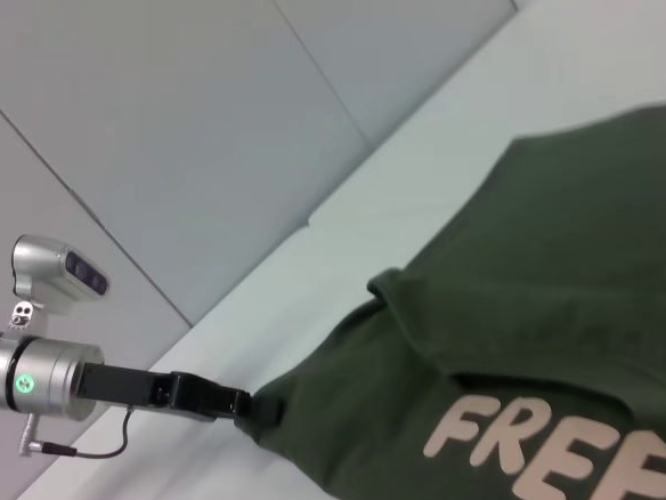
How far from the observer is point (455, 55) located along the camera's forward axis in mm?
1142

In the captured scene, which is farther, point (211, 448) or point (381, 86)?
point (381, 86)

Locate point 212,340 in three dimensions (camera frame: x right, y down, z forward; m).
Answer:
(-0.141, 0.106, 0.807)

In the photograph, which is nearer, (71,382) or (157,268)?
(71,382)

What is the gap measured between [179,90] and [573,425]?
692 millimetres

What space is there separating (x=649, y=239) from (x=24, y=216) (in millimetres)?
657

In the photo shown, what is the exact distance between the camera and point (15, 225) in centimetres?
79.0

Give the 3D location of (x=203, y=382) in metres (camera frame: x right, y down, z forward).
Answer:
(-0.098, 0.101, 0.523)

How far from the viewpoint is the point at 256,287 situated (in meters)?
0.872

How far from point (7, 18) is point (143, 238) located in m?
0.290

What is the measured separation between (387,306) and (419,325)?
0.057 m

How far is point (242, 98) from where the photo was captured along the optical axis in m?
0.939

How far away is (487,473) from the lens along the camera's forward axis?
1.189 ft

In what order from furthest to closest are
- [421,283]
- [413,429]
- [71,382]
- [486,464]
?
[421,283], [71,382], [413,429], [486,464]

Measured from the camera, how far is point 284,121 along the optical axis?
97.3 cm

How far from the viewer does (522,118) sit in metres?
0.771

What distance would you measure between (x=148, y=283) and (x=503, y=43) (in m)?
0.663

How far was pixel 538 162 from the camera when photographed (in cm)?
64.3

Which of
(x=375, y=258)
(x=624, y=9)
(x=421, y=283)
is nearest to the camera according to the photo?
(x=421, y=283)

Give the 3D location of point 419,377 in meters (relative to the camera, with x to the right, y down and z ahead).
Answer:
(0.059, 0.087, 0.472)

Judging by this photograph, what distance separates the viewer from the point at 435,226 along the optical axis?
2.213ft

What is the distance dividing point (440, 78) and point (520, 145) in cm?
45.7

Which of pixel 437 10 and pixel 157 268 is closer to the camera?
pixel 157 268
